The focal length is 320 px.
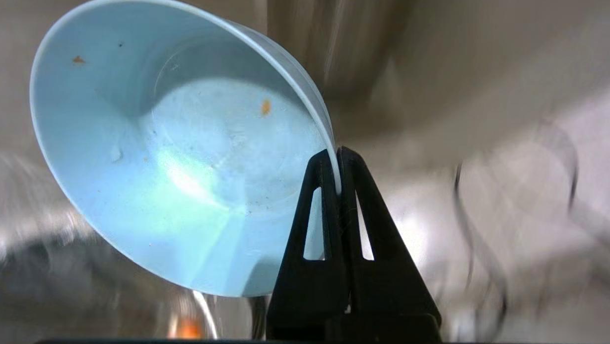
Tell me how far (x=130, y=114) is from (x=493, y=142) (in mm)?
402

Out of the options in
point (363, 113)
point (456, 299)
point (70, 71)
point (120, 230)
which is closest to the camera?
point (70, 71)

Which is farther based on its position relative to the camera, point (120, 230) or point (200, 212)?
point (200, 212)

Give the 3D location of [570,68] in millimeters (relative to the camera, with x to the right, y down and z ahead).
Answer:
(241, -94, 283)

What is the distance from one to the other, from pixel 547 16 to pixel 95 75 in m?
0.36

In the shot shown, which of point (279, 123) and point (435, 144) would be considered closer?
point (279, 123)

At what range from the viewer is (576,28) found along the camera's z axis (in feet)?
0.88

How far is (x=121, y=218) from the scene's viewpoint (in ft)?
0.52

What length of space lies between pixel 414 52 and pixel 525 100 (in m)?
0.22

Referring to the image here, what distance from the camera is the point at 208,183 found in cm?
18.8

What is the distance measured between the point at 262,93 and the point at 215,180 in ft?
0.20

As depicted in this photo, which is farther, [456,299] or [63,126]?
[456,299]

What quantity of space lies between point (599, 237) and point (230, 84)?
72.3cm

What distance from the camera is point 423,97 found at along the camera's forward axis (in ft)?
1.72

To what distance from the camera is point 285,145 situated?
17.0 centimetres

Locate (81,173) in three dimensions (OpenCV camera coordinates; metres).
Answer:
(-0.103, 0.001, 0.147)

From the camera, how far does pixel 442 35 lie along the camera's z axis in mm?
437

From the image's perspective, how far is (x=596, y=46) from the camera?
25.9 centimetres

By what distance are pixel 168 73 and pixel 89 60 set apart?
37 millimetres

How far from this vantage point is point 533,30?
1.003 ft

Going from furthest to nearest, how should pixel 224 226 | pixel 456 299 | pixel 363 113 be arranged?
pixel 363 113 → pixel 456 299 → pixel 224 226

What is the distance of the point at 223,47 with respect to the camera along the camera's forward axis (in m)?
0.15

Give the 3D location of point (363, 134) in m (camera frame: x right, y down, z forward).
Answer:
(0.109, -0.068, 0.594)
